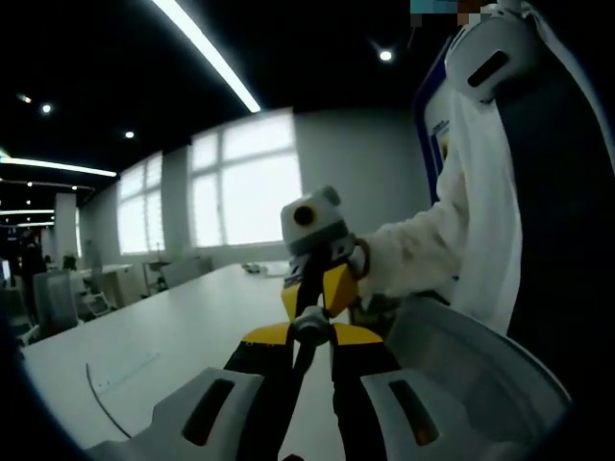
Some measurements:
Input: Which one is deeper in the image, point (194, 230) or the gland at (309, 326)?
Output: Point (194, 230)
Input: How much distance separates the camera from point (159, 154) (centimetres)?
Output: About 250.1 centimetres
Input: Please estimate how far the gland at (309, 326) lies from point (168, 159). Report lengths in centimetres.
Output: About 345.8 centimetres
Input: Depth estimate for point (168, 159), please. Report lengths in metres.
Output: About 2.484 metres
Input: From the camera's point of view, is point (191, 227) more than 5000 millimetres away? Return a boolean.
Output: False
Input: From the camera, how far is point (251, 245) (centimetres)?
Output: About 244.3 centimetres
